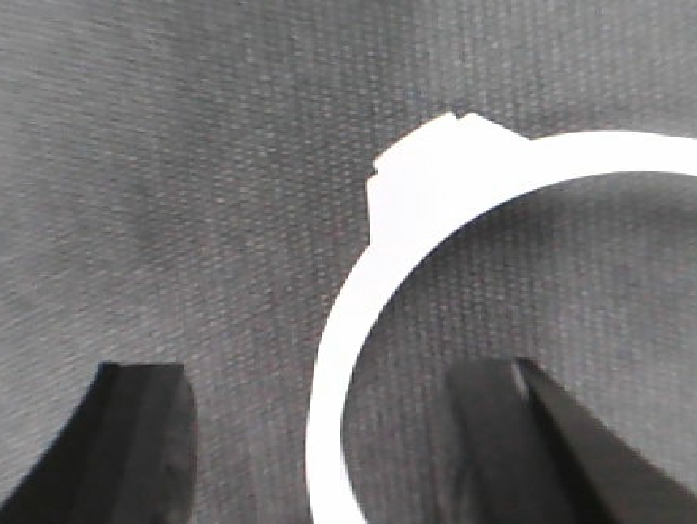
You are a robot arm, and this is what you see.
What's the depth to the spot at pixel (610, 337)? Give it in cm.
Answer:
15.4 cm
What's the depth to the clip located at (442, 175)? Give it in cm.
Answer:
14.1 cm
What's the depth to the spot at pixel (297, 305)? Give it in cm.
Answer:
15.1 cm
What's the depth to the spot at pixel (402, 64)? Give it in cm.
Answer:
14.2 cm
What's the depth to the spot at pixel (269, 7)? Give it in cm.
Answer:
14.0 cm
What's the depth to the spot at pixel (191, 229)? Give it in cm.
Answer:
14.9 cm
